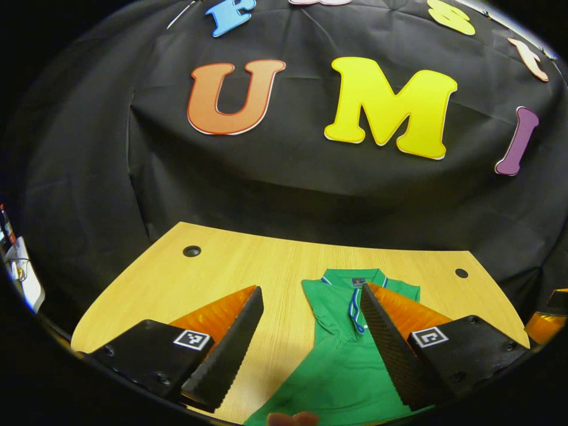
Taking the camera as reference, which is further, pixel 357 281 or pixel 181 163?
pixel 181 163

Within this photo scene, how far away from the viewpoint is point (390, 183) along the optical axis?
0.44m

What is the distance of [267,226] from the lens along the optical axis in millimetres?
573

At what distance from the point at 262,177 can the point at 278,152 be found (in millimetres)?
86

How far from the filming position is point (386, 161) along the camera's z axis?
0.42 meters

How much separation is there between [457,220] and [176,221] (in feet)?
3.31

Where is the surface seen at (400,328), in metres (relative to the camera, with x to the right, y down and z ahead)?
(0.060, 0.073, 0.070)

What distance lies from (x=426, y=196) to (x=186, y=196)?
29.64 inches

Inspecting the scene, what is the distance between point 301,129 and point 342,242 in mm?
389

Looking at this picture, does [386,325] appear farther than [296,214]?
No

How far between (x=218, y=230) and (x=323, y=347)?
0.51 metres

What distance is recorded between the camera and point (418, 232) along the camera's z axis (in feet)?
1.62

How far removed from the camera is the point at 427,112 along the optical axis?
0.32 meters

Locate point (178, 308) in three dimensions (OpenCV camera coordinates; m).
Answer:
(-0.244, 0.231, 0.322)

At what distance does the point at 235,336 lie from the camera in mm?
82

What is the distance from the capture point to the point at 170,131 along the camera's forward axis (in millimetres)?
486

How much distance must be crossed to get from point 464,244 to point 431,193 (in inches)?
13.07

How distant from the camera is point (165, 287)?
0.37m

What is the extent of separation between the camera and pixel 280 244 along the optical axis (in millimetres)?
585

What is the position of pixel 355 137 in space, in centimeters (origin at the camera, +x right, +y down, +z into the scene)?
(16.9, -21.3, 40.8)

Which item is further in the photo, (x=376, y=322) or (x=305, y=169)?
(x=305, y=169)
